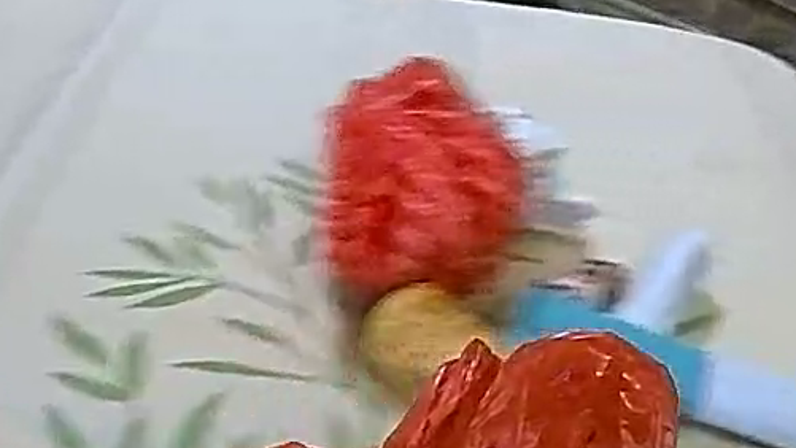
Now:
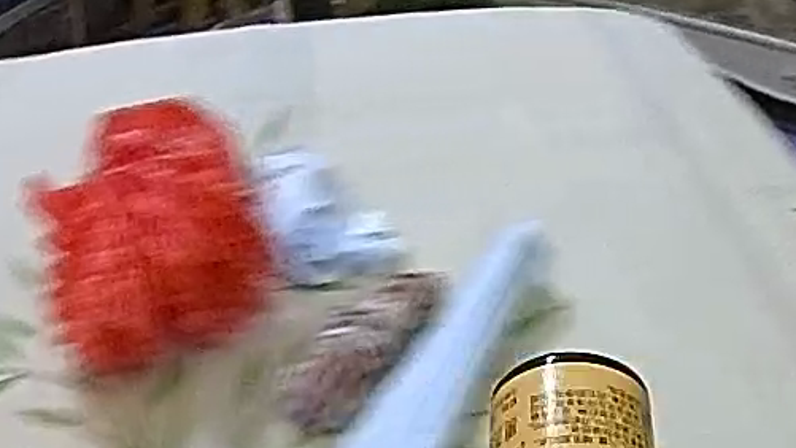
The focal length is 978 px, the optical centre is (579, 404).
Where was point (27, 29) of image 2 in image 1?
out of view
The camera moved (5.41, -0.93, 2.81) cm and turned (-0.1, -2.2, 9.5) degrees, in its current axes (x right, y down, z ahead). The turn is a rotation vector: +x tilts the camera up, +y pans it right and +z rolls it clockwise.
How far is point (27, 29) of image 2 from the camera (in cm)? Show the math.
In image 1: out of view, so can't triangulate
Depth by eye ≈ 135.0 cm
